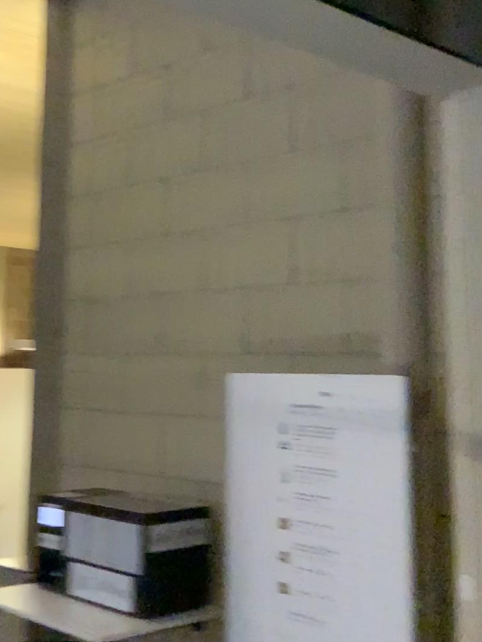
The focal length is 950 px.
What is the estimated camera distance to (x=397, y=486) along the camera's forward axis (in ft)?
13.3

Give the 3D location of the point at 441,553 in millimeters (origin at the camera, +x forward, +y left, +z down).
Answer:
(4044, -831, 957)

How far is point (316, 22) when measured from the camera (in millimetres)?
2708

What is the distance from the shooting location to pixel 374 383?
418 cm

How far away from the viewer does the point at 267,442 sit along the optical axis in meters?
4.83

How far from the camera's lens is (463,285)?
11.6 ft

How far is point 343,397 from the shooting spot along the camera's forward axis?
4.35 m

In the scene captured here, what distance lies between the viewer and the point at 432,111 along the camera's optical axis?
413cm

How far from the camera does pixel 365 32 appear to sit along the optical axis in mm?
2790

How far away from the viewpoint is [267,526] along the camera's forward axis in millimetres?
4818
